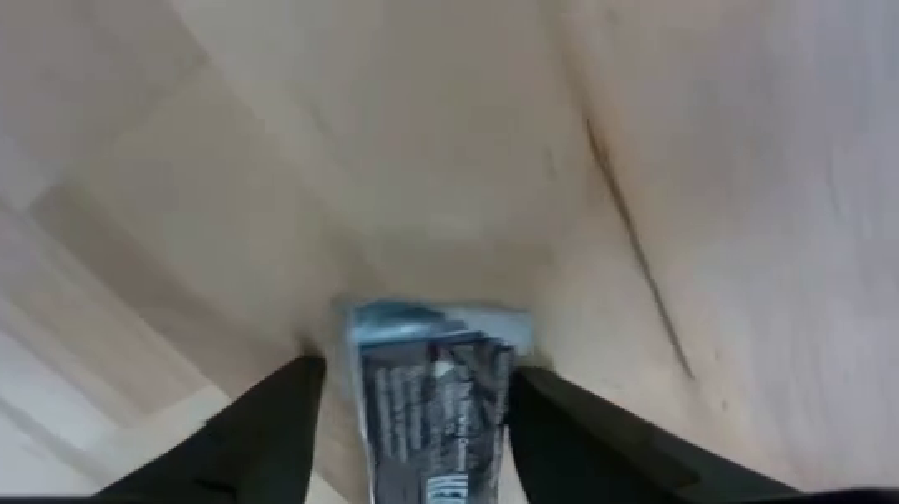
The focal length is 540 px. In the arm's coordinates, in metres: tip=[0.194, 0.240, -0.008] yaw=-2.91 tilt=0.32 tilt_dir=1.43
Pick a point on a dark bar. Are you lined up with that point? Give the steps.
Dark bar: at (428, 425)
Spot straight below the gripper: (423, 387)
Error right in the image ~ 0.001 m
Error up in the image ~ -0.002 m
Image right, in the arm's axes = (cos(yaw), sin(yaw)) = (cos(-2.91), sin(-2.91)) = (-0.973, -0.230)
Image up, in the arm's axes = (-sin(yaw), cos(yaw)) = (0.230, -0.973)
Move = error right * image right + error up * image up = 0.001 * (-0.973, -0.230) + (-0.002) * (0.230, -0.973) = (-0.001, 0.002) m
Goal = tip + move = (0.194, 0.240) + (-0.001, 0.002) = (0.193, 0.242) m
Length of the move = sqrt((-0.001)**2 + 0.002**2) = 0.002 m
Lined up (within 0.02 m)? 0.002 < 0.02, so yes
